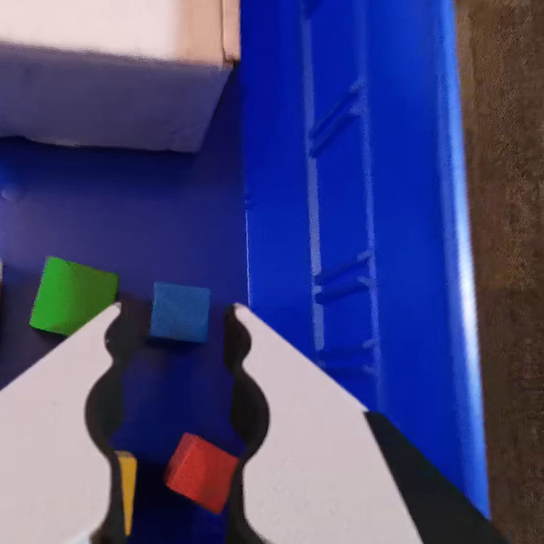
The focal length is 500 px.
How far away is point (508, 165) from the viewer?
1262 mm

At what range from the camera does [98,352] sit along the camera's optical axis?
0.335 feet

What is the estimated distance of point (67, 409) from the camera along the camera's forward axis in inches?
3.31

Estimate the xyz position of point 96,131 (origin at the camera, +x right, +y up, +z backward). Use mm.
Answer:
(-68, 51, -188)

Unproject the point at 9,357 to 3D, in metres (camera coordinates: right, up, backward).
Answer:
(-0.098, -0.032, -0.168)

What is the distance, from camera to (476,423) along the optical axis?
0.368 ft

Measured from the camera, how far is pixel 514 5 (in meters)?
1.37

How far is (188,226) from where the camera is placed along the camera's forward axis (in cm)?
20.6

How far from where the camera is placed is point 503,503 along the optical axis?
1061 mm

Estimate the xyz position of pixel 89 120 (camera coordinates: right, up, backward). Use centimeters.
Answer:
(-6.8, 5.3, -18.1)

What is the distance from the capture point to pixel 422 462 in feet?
0.28

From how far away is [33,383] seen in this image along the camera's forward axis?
8.9cm
